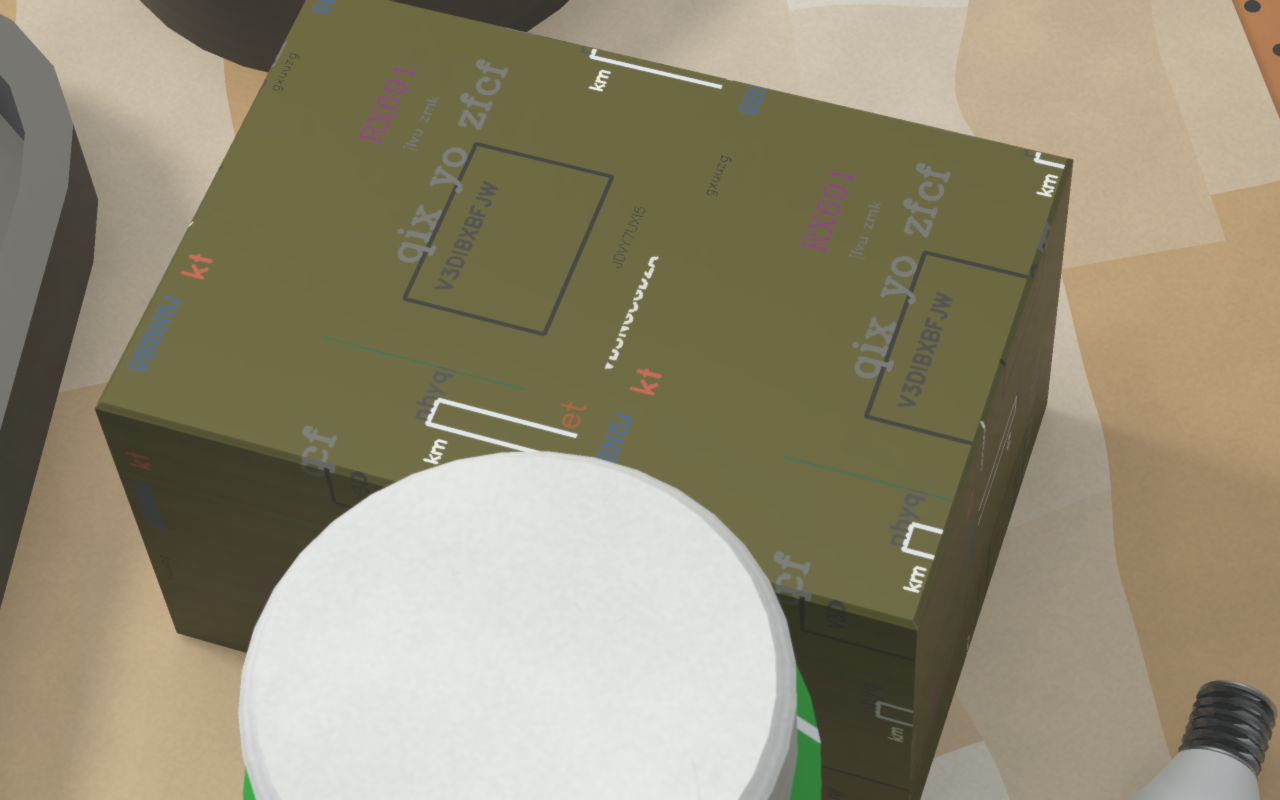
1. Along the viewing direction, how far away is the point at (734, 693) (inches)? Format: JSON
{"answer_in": 12.0}
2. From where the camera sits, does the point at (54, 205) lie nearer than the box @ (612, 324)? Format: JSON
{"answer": false}
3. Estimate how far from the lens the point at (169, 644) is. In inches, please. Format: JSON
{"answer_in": 18.3}
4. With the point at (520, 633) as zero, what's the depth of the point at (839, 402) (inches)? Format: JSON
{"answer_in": 3.9}
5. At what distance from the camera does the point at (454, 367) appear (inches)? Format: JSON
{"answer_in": 16.2}
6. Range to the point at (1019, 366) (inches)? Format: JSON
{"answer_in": 16.8}
